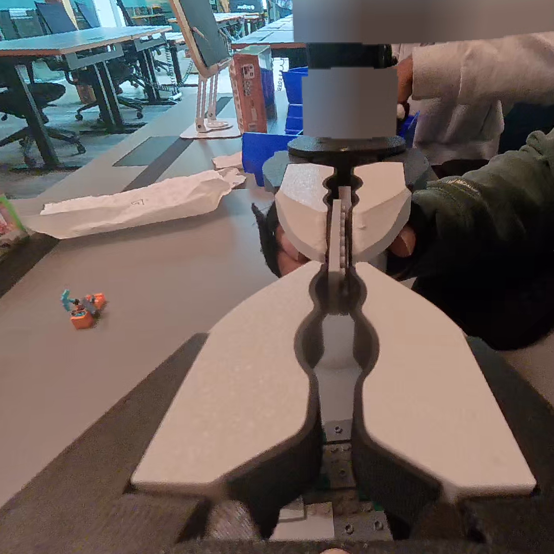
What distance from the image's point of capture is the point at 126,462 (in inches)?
2.72

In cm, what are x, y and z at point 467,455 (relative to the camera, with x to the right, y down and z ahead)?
(3.2, 3.0, 6.2)

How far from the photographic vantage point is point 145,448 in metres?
0.071

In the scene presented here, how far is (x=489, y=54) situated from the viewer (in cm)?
64.9

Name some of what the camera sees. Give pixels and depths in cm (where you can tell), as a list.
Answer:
- white bag (140, 203)
- thin grey studded lego plate (343, 232): 16.0 cm

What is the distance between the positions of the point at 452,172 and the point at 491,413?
3.000ft

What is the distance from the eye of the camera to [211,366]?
0.087 meters

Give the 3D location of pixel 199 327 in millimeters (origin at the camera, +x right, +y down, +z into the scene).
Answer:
(-66, 48, 393)

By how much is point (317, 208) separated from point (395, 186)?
0.143ft

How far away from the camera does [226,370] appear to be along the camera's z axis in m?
0.086

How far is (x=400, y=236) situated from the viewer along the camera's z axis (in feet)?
0.811

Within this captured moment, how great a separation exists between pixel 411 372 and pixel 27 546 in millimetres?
67

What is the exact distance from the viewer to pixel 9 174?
3315 mm

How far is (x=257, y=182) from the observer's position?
742 mm
